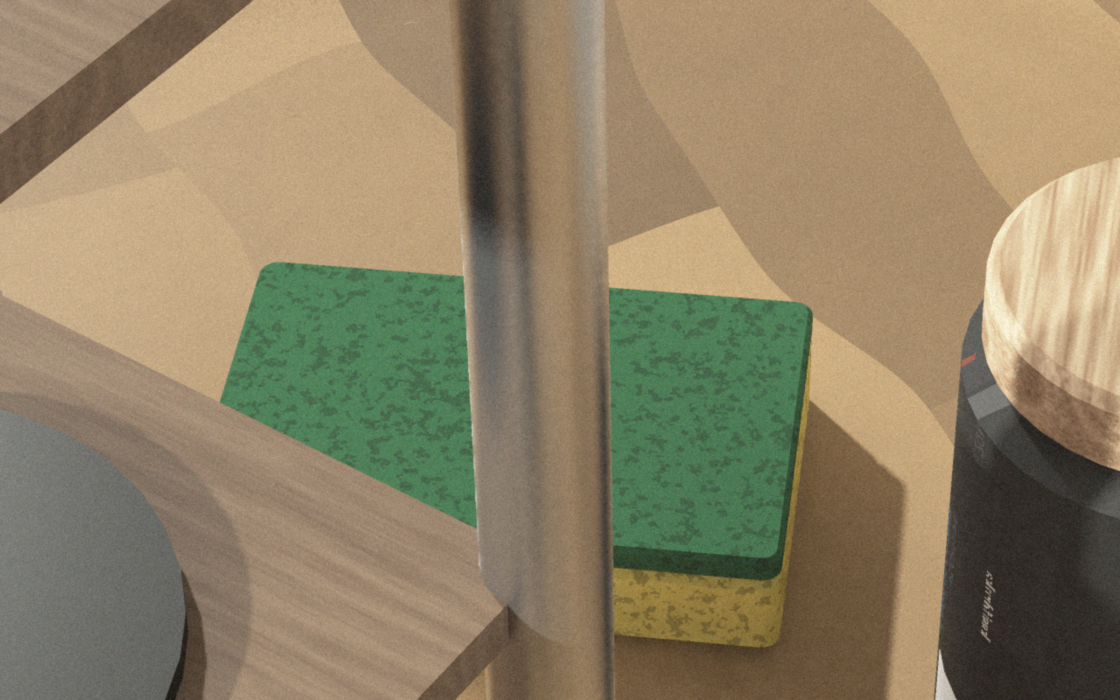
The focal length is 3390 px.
Operator: depth of the point at (x=1030, y=307)
Use meters. Number only.
Robot: 0.52
Operator: Where along the depth axis is the point at (x=51, y=346), counting from the camera? Use meters. Number only.
Robot: 0.50
Operator: What's the z-distance of the point at (x=444, y=50) from the camera? Use meters. Number only.
Robot: 0.78
Operator: Does the point at (x=454, y=285) appear deeper in the image than the point at (x=258, y=619)? Write 1 for yes and 0 for no.
Robot: 1
Operator: For this image, determine the depth of the point at (x=425, y=458). Use meters. Number only.
Robot: 0.65
